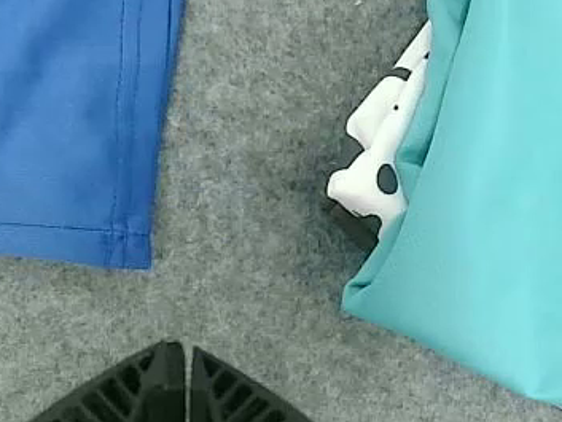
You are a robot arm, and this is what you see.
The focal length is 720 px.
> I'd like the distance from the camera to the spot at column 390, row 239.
About 230 millimetres
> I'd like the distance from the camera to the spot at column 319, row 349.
About 270 millimetres
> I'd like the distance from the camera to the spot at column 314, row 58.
About 277 millimetres
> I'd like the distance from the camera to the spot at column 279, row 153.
About 271 millimetres
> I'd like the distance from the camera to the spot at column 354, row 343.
About 274 millimetres
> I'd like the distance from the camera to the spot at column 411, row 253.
About 227 millimetres
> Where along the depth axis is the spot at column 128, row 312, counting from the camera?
About 250 millimetres
